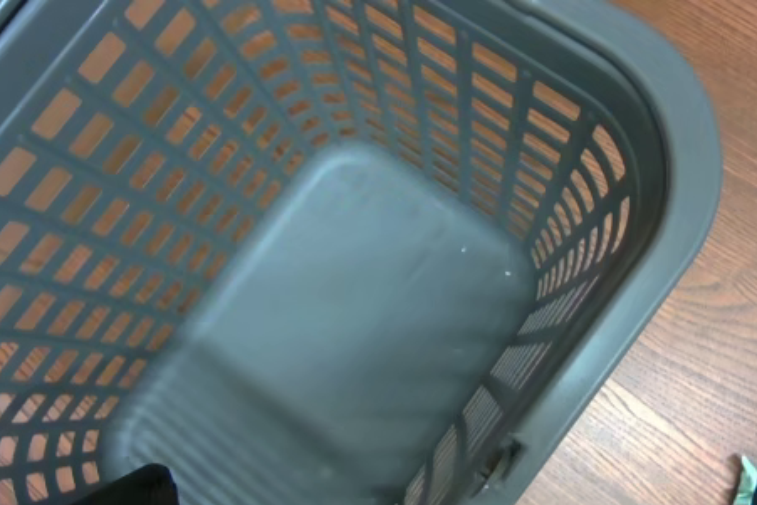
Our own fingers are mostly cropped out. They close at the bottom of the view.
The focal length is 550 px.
Input: Where is the grey basket located at (x=386, y=183) left-right relative to the gripper fingers, and how far?
[A] 5.9 centimeters to the left [B] 5.9 centimeters to the right
Output: A
Input: How far forward must the end effector still travel before its fingertips draw even with the grey basket located at (x=386, y=183)?
[A] 40.1 centimeters [B] 27.6 centimeters [C] 58.2 centimeters [D] 19.0 centimeters
Output: A
